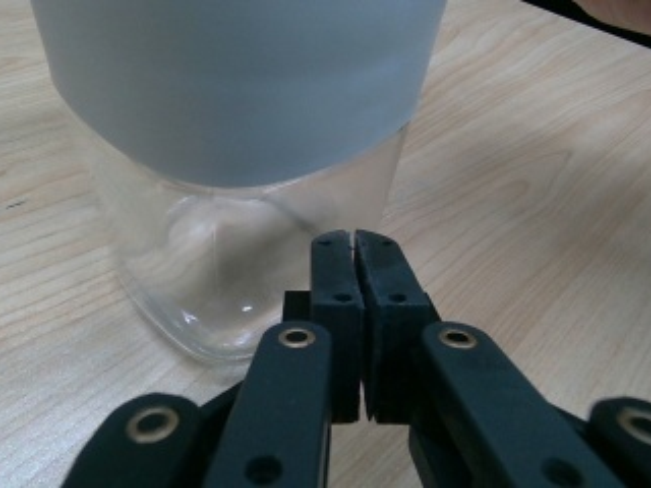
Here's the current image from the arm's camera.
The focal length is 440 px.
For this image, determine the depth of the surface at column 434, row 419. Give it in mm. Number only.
73
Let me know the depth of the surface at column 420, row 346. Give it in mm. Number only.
74
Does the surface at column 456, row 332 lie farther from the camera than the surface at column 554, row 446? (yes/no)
Yes.
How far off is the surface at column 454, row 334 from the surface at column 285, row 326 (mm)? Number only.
29
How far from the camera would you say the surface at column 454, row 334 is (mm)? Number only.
75
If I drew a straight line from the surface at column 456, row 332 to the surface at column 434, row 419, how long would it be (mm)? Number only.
15
